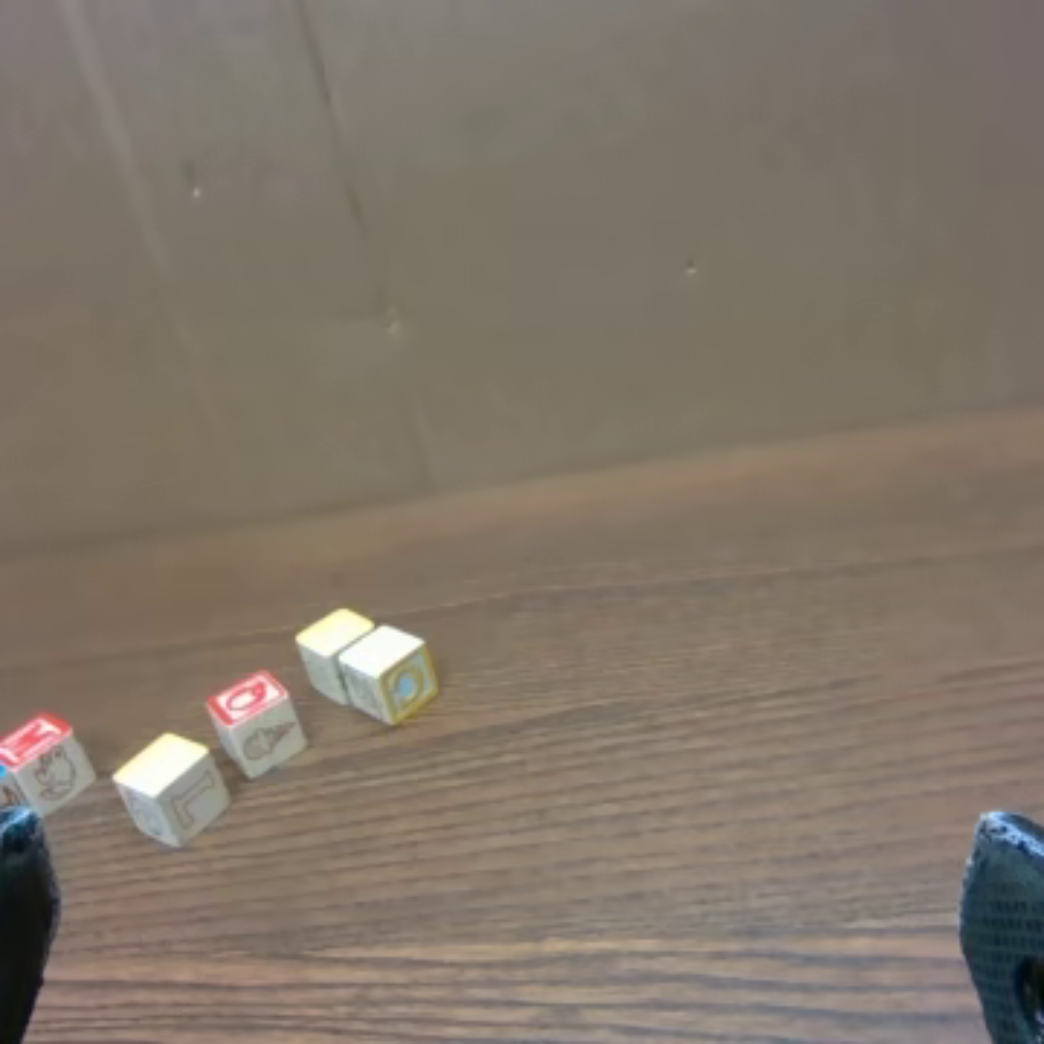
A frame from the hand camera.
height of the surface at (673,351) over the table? approximately 0.071m
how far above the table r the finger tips approximately 0.185m
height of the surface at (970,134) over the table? approximately 0.166m
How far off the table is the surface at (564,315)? approximately 0.106m
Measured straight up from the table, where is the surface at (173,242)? approximately 0.199m
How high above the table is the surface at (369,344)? approximately 0.111m
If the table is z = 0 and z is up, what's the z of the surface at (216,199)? approximately 0.218m
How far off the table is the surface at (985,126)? approximately 0.168m
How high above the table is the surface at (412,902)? approximately 0.000m
